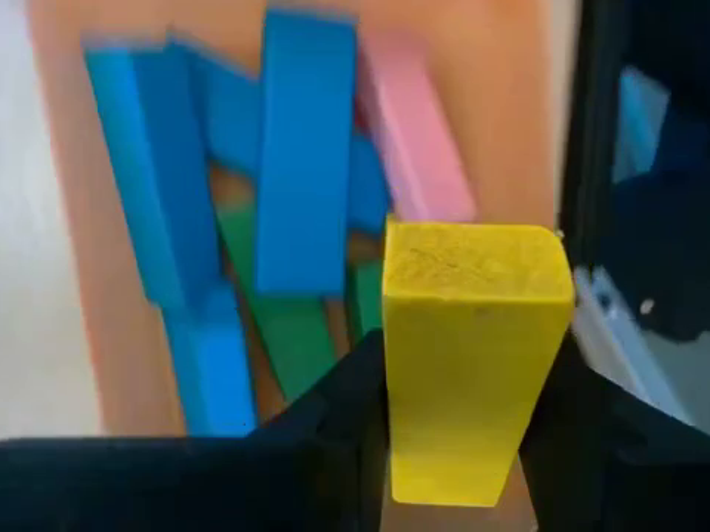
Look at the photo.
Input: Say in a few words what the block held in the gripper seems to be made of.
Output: Painted wood
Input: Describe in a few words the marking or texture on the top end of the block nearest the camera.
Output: Rough, scuffed darker patches
Input: Please tell me the depth of point <70, 231> as seen from the camera. Measure in cm. Just the number.
Output: 16.3
Input: Tell me the distance from the viewpoint to the yellow block at <469, 355>. Measure in cm. Just the number.
Output: 7.0
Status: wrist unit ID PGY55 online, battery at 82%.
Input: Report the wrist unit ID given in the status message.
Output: The wrist unit ID is PGY55.
Input: Hey, which is nearer the camera, point <357, 476> or point <499, 142>?
Output: point <357, 476>
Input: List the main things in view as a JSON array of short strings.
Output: ["yellow block", "blue blocks", "green blocks", "pink block", "orange-brown surface", "black gripper fingers"]
